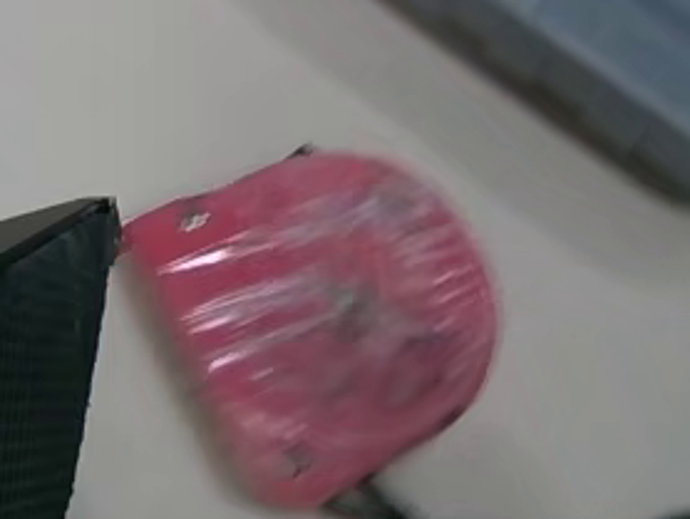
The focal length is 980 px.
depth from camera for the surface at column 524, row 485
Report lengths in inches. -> Roughly 6.5 inches from the viewpoint.
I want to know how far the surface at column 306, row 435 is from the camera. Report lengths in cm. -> Roughly 15.7 centimeters.
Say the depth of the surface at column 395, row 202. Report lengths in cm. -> 17.6 centimeters from the camera.
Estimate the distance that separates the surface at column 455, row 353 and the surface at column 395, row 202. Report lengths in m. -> Looks like 0.029 meters.
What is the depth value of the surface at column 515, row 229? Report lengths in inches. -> It's roughly 7.3 inches from the lens.
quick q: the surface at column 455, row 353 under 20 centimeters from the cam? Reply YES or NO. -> YES
